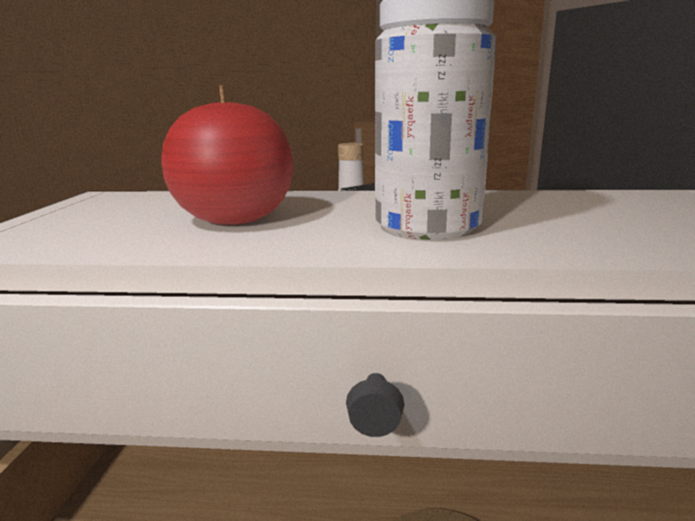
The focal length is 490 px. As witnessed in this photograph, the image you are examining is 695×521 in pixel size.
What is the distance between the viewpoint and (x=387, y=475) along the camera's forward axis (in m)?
0.376

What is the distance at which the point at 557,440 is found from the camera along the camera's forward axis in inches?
10.01

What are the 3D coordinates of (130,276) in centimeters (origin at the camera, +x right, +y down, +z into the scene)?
(-11.2, 0.8, 25.6)

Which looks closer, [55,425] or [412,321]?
[412,321]

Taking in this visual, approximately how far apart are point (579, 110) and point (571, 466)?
0.583 metres

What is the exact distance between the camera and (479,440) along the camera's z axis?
258mm

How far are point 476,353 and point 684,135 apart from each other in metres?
0.601

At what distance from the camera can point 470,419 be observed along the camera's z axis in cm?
25.4

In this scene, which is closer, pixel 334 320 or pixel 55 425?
pixel 334 320

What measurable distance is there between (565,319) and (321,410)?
0.427ft

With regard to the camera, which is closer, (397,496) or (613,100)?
(397,496)

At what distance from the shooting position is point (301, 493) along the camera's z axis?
36.0cm

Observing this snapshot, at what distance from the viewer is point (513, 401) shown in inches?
9.79

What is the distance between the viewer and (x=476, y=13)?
0.245 metres

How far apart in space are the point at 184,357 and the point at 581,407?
203mm

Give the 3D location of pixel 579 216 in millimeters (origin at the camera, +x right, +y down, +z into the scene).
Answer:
(154, -29, 326)

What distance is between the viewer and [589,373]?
0.787ft
